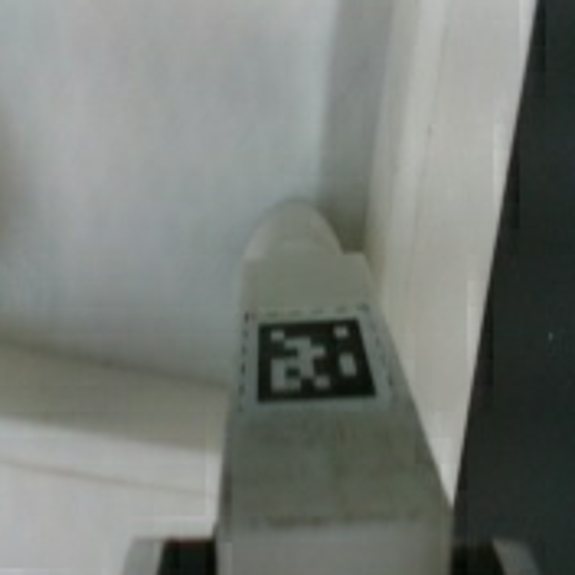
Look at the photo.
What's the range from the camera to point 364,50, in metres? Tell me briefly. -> The camera sees point 364,50 at a depth of 0.149 metres.
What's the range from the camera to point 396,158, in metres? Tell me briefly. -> The camera sees point 396,158 at a depth of 0.130 metres.
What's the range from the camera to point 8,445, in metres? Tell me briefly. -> The camera sees point 8,445 at a depth of 0.135 metres.
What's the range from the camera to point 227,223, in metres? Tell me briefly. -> The camera sees point 227,223 at a depth of 0.154 metres.
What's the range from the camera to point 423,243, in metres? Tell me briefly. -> The camera sees point 423,243 at a depth of 0.131 metres.
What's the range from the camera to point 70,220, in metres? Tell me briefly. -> The camera sees point 70,220 at a depth of 0.151 metres.
